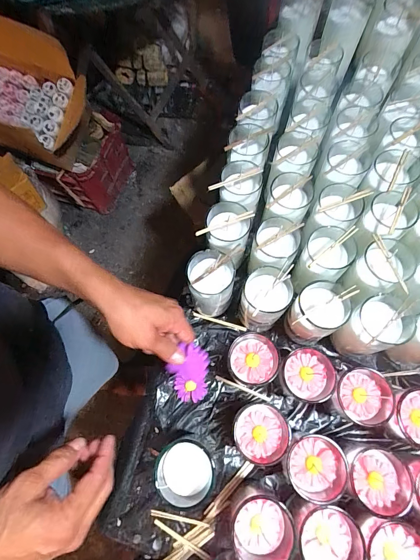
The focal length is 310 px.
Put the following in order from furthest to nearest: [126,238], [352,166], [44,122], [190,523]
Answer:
[126,238] > [44,122] > [352,166] > [190,523]

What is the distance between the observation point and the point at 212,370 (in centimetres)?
49.5

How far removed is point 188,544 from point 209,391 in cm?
19.3

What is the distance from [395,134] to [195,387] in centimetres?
54.4

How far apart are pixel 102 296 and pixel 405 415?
40.8 centimetres

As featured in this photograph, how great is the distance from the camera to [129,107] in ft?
4.80

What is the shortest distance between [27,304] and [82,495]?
0.895 feet

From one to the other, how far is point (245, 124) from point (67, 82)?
2.640 ft

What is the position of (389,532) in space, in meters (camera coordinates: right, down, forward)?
(0.205, 0.290, 0.350)

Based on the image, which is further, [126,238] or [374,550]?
[126,238]

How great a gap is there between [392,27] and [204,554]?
93.9 centimetres

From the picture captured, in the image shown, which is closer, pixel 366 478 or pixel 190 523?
pixel 366 478

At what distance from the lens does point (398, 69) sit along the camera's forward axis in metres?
0.59

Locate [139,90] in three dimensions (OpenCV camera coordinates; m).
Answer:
(-0.346, -0.931, 1.504)

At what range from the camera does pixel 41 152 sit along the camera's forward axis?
102.8 cm

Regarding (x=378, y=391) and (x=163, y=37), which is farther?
(x=163, y=37)

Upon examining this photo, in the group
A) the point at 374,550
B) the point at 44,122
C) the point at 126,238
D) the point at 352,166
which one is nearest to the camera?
the point at 374,550

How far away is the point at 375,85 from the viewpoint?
55.3cm

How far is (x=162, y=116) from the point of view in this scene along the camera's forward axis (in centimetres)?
159.1

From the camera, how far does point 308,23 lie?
0.61m

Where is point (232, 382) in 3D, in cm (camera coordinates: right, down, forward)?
(3.5, 16.3, 48.3)

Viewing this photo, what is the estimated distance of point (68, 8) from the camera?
906 millimetres

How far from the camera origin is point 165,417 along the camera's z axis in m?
0.47
